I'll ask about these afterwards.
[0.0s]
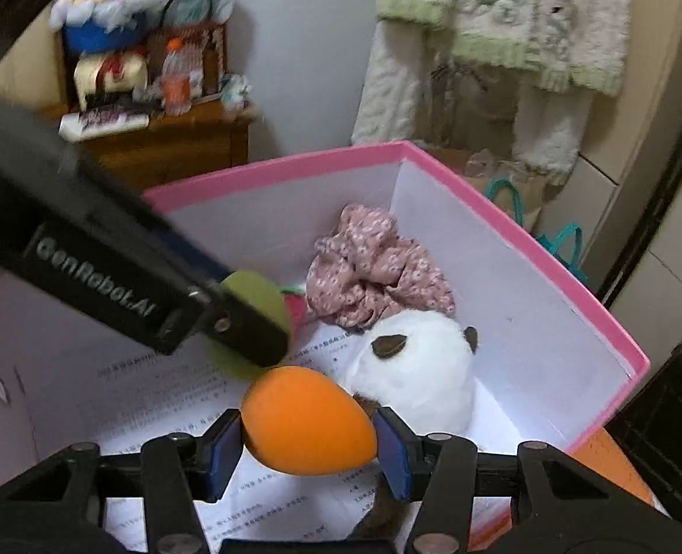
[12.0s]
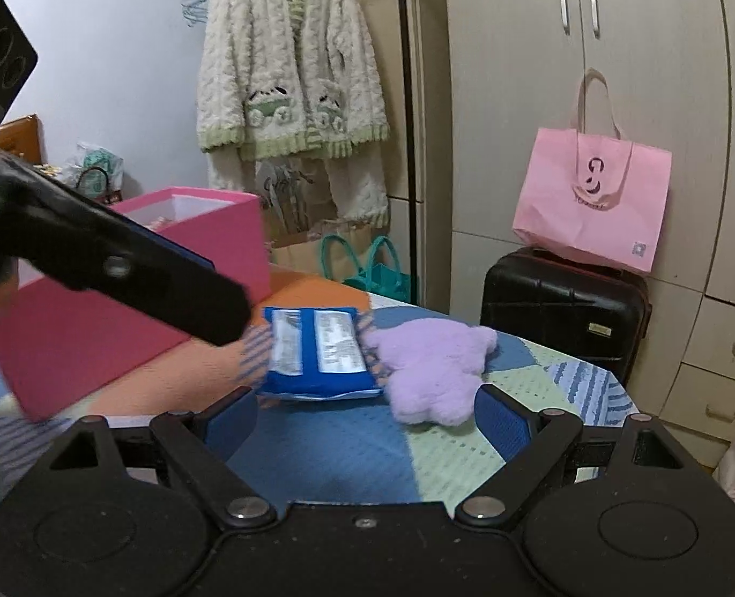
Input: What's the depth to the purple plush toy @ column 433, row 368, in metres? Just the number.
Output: 0.246
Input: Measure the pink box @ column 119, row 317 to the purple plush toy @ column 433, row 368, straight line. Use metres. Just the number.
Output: 0.248
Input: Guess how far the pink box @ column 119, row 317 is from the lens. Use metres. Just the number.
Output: 0.282
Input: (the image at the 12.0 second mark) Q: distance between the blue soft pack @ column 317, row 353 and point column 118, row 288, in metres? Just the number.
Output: 0.208
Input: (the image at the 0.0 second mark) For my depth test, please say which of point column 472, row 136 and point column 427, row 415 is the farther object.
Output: point column 472, row 136
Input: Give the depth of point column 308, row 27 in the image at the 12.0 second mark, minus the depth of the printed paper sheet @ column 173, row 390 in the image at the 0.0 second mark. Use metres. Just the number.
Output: 0.685
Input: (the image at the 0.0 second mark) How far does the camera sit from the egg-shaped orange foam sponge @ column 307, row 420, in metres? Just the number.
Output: 0.129
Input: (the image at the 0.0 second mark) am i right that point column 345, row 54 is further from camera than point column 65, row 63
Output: yes
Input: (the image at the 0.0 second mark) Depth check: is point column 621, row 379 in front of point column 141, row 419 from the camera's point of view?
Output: yes
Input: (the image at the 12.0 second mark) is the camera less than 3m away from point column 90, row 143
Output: yes
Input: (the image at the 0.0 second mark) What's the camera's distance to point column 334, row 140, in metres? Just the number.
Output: 1.482
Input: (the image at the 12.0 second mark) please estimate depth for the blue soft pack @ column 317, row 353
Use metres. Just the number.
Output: 0.288
